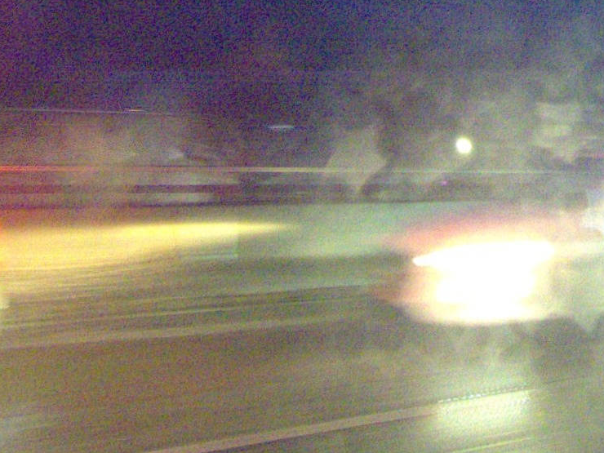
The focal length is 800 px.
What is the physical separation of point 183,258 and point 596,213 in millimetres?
3655

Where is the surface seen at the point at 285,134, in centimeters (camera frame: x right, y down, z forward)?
(-65, -396, 3651)

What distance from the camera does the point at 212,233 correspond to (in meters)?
7.67

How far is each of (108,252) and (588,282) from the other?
4.04m

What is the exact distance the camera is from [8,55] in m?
34.9

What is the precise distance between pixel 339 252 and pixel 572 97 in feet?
226

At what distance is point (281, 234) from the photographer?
7.88 meters

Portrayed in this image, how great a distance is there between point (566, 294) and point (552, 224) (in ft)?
1.74

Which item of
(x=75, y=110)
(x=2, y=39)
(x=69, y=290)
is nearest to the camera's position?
(x=69, y=290)

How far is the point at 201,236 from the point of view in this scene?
25.0ft

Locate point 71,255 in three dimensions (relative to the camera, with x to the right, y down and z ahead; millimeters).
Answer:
(-1860, 219, 7309)

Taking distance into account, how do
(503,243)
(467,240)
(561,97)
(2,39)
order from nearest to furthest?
1. (503,243)
2. (467,240)
3. (2,39)
4. (561,97)

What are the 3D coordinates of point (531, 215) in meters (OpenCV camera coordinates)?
(1.81, -0.07, 6.15)

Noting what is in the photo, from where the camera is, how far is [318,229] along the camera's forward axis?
7989mm

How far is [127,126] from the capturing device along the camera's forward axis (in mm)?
54627

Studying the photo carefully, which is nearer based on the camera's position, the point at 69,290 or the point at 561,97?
the point at 69,290

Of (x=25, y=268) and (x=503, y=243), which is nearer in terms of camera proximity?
(x=503, y=243)

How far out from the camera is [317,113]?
118 feet

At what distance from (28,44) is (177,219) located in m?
30.1

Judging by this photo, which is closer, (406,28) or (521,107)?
(406,28)

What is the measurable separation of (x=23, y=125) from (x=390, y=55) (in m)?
23.8

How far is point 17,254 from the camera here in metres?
7.15

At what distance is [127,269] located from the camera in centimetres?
739
